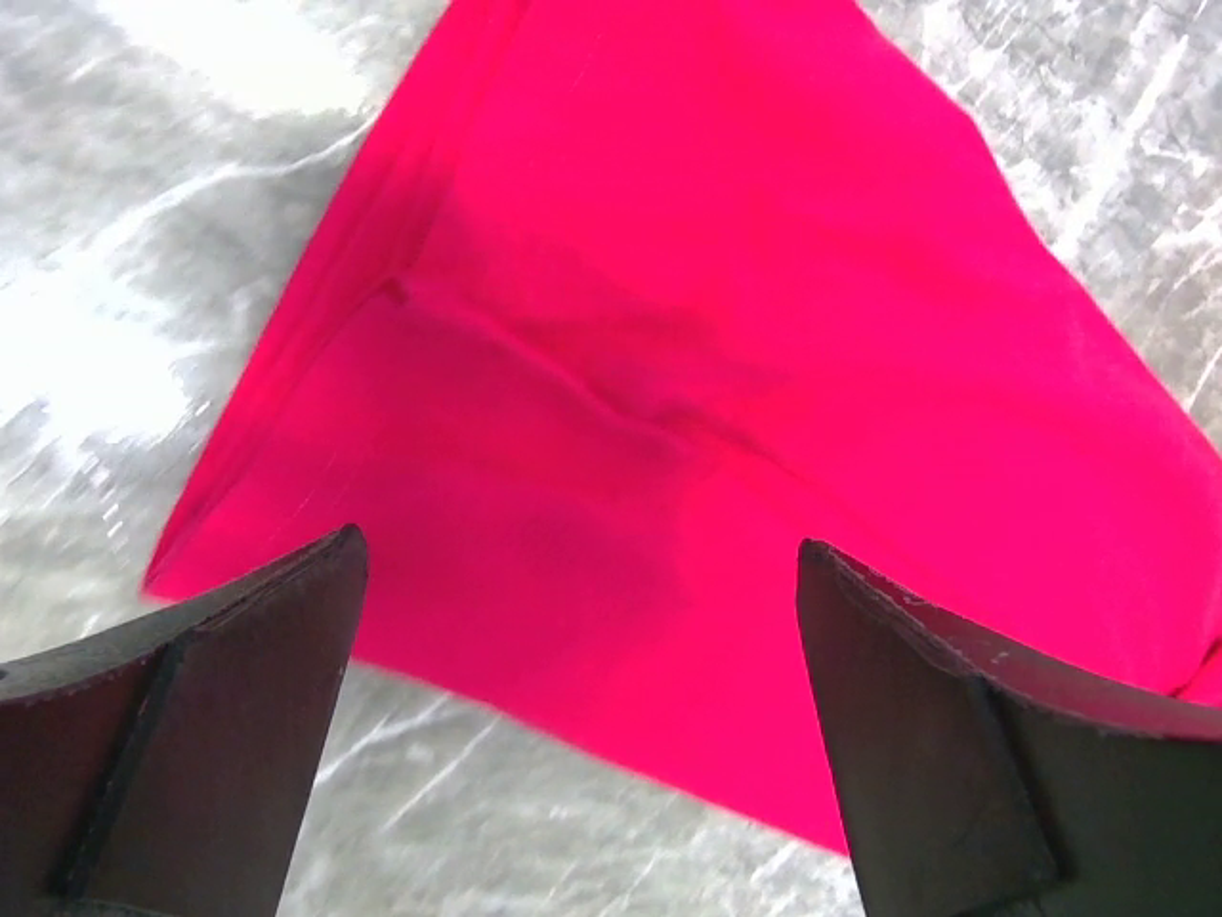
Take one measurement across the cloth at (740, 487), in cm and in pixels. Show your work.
True span ≈ 23.8 cm
Edges: (634, 770), (902, 56)
Apparent span = sqrt((902 - 634)^2 + (770 - 56)^2) = 763 px
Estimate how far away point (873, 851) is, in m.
0.105
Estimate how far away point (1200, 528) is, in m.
0.327
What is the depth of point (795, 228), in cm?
20.8
